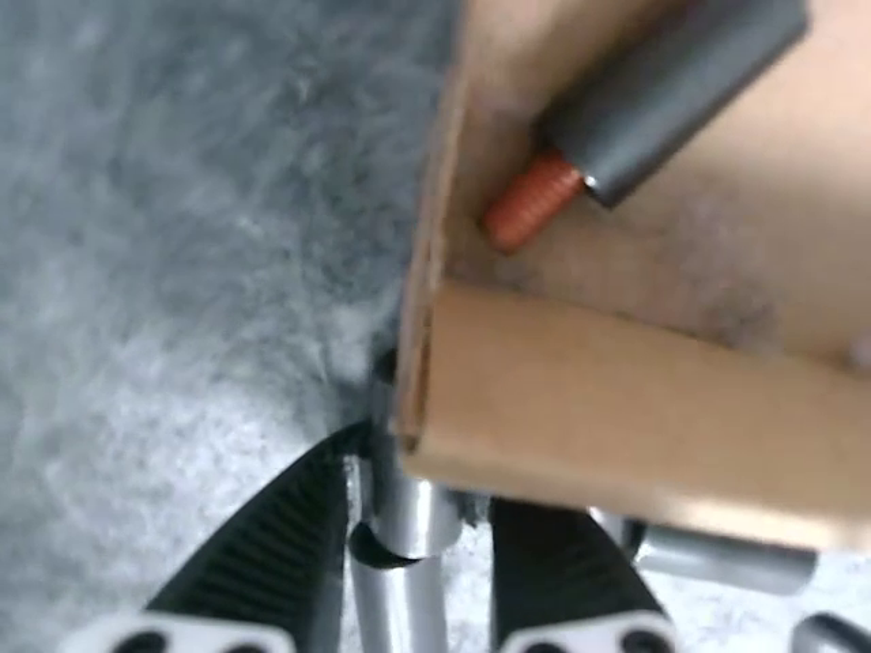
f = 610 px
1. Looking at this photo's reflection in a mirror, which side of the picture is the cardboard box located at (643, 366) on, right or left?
left
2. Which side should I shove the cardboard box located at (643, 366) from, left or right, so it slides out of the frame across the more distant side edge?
right
